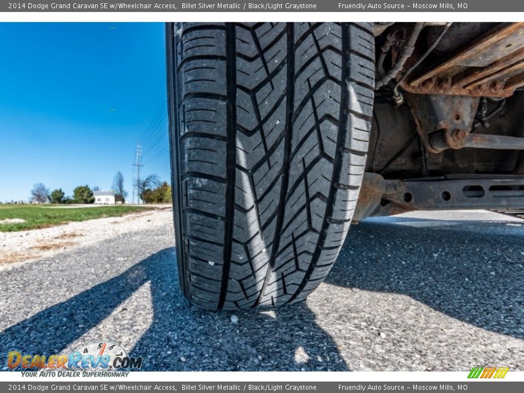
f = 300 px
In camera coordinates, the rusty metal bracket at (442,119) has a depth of 552 mm.
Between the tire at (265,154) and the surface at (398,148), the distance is 504 mm.
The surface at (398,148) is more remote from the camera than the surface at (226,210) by 373 mm.
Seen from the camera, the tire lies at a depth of 342 mm.
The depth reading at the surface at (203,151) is 334 mm.
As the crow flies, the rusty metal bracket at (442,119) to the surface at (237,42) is 427 mm.
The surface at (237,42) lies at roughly 324 mm from the camera.
